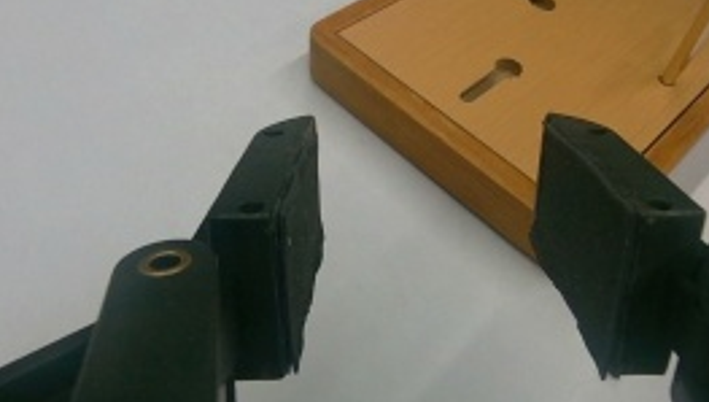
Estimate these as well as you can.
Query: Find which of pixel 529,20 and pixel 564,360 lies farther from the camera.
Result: pixel 529,20
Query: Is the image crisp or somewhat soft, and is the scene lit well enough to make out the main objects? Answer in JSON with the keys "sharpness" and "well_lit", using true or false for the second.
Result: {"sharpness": "somewhat soft", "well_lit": true}
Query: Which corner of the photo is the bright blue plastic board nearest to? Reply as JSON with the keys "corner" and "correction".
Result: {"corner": "top right", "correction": "The board is not bright blue plastic; it is brown and looks wooden."}
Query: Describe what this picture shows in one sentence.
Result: The two dark jaws of an open gripper are seen over a pale surface, with part of a wooden board that has a keyhole-shaped slot and a peg standing in it at the upper right.
